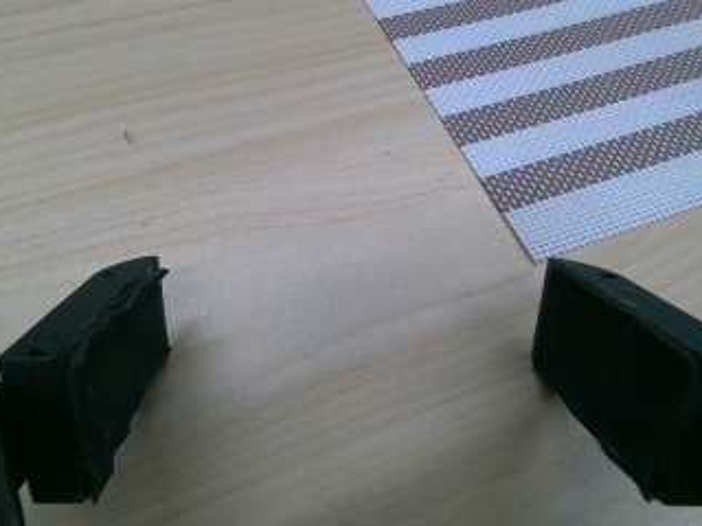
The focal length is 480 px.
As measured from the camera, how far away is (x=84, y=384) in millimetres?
62

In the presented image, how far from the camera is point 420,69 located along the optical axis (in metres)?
0.144

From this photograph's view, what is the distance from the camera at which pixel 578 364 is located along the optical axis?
0.268 ft

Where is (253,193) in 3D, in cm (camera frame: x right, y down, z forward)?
(-2.5, -1.8, 11.9)

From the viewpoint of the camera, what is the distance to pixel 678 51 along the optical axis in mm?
157

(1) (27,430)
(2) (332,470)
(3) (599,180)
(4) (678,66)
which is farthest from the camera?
(4) (678,66)

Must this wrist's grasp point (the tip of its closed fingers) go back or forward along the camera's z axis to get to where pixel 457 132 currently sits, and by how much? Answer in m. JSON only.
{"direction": "forward", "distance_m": 0.020}

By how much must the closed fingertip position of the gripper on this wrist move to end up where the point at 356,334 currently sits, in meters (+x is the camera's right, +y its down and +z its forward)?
(0.000, 0.009, -0.009)

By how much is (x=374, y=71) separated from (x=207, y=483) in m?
0.119

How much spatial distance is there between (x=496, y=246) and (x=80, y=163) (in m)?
0.109

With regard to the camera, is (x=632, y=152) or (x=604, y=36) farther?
(x=604, y=36)

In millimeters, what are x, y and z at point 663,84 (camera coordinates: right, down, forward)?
(93, -53, 149)

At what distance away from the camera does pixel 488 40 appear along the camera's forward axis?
0.153 m

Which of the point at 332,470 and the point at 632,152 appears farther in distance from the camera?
the point at 632,152

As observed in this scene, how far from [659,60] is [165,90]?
0.150 metres

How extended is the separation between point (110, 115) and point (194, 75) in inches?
1.06

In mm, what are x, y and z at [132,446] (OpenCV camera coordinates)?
(-43, 36, 89)

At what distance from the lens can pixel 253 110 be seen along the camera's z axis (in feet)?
0.434

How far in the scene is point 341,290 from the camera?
0.109 m

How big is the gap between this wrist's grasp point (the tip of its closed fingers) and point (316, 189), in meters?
0.028

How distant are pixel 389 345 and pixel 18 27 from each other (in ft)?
0.502

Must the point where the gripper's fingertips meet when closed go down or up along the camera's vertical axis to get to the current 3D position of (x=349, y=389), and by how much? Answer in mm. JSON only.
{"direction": "down", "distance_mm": 20}

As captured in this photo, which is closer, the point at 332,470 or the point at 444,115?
the point at 332,470

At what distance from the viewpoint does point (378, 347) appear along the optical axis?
0.103 metres

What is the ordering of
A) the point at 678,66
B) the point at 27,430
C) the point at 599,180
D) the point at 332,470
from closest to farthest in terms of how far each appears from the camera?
the point at 27,430, the point at 332,470, the point at 599,180, the point at 678,66

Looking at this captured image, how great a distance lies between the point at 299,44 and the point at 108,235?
0.083 metres

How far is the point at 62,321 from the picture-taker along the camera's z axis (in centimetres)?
6.6
